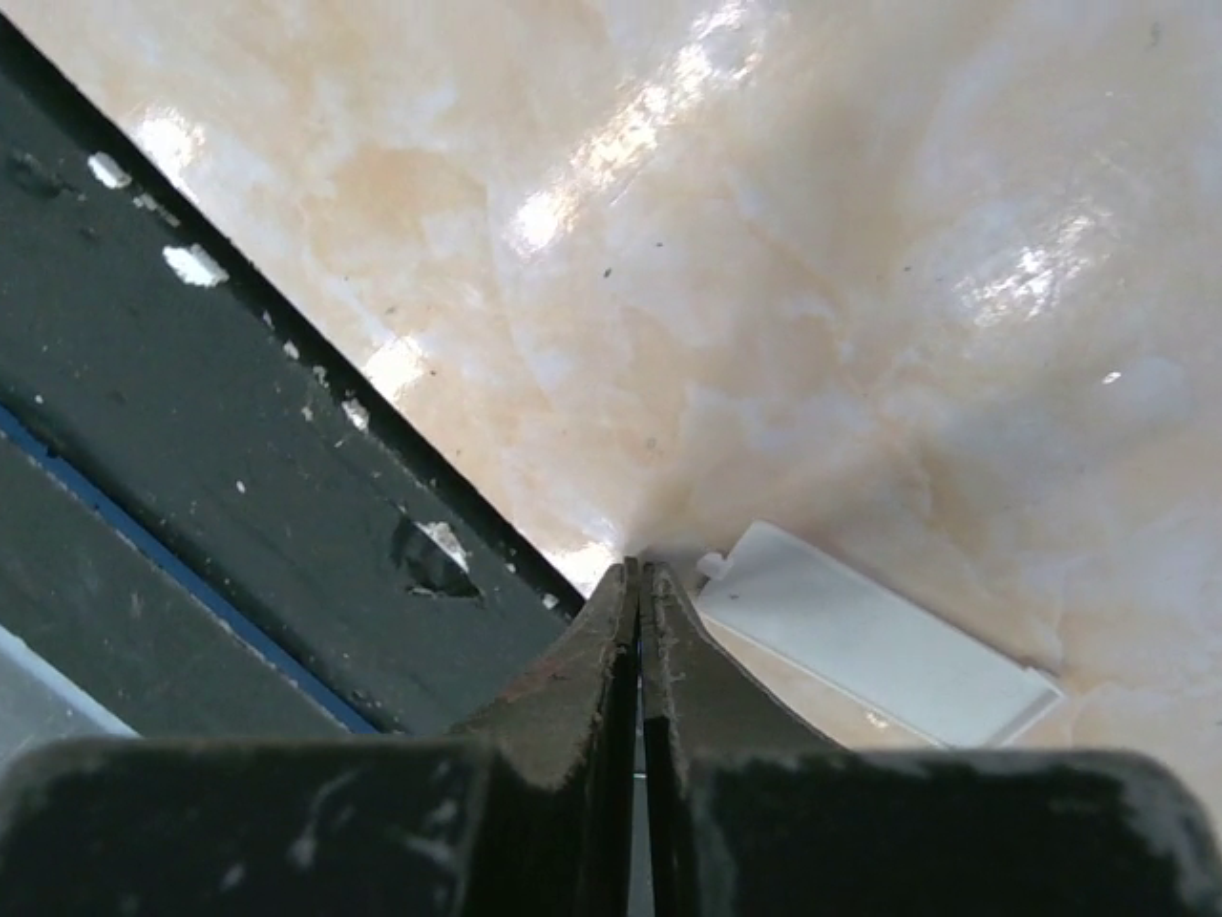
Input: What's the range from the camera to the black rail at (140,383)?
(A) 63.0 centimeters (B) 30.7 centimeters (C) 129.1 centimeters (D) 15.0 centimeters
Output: (D) 15.0 centimeters
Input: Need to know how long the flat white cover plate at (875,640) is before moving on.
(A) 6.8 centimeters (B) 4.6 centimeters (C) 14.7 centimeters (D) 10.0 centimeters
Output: (A) 6.8 centimeters
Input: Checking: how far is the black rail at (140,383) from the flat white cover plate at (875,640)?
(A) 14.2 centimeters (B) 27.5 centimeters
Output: (A) 14.2 centimeters
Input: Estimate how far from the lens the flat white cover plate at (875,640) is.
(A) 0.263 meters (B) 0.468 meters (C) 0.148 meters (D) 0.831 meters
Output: (C) 0.148 meters
